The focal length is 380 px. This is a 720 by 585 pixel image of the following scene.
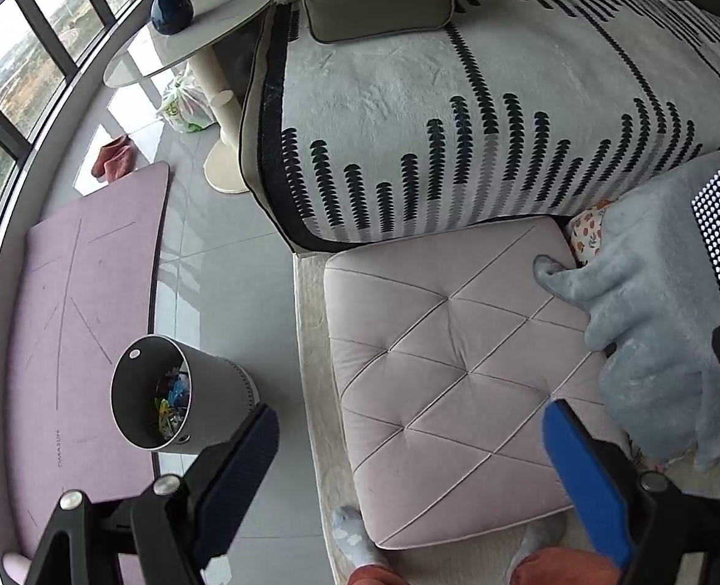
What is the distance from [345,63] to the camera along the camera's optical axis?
625 millimetres

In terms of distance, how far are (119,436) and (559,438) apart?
1161 mm

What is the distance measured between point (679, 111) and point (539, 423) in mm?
727

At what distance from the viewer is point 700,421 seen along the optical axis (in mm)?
402

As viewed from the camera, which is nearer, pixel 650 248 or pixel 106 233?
pixel 650 248

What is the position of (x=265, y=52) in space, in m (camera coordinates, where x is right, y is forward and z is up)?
(-0.228, 0.709, 0.533)

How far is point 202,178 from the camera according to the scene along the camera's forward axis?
1181 mm

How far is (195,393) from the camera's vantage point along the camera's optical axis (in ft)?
2.015

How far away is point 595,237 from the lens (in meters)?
0.699

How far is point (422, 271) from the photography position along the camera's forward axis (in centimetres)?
80.6

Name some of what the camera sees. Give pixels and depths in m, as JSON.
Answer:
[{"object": "trash bin", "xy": [179, 395], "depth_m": 0.688}]

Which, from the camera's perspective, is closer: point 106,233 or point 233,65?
point 233,65

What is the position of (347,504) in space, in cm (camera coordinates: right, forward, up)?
(-3.9, 73.9, -46.1)

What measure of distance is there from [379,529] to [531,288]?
1.948ft

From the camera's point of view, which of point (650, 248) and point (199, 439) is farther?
point (199, 439)

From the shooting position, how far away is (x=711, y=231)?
0.396 metres

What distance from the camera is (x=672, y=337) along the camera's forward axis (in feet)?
1.336

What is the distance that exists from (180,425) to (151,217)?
0.781 m
